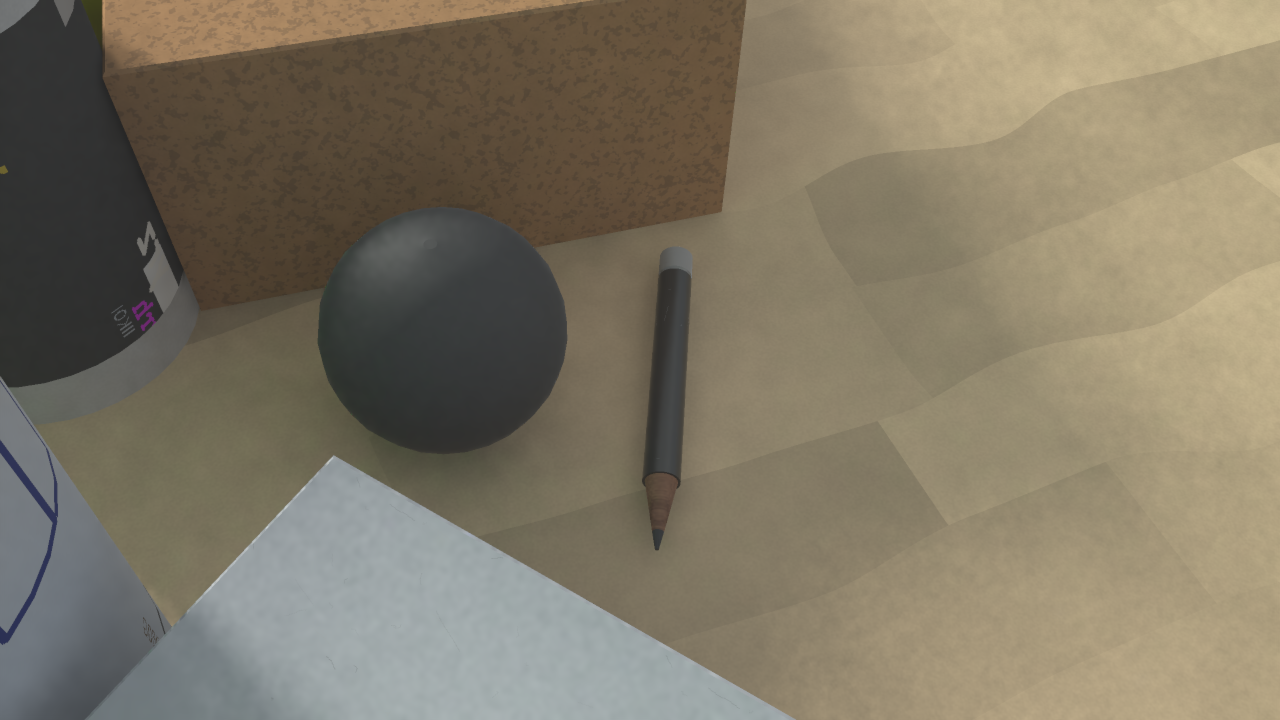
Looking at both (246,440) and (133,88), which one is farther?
(246,440)

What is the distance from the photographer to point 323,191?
0.28m

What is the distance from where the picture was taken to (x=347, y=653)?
144 mm

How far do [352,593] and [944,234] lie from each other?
0.23 metres

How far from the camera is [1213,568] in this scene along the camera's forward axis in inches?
10.09

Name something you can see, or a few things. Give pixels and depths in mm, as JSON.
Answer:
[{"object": "pen", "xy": [667, 387], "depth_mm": 273}]

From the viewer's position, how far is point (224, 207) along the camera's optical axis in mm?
271

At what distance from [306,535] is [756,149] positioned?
225 mm

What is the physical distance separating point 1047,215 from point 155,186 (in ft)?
0.80

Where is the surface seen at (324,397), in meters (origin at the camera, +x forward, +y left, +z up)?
(0.279, 0.079, -0.009)

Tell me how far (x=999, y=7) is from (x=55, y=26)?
30.7cm

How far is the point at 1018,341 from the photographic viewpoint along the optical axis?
0.30 metres

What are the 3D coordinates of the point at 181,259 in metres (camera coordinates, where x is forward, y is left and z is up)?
(0.280, 0.116, 0.025)

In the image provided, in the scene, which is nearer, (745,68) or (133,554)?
(133,554)

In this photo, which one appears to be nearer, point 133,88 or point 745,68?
point 133,88

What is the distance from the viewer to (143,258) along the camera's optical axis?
0.26 m

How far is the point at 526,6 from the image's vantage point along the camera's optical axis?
0.26 m

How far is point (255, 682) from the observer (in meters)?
0.14
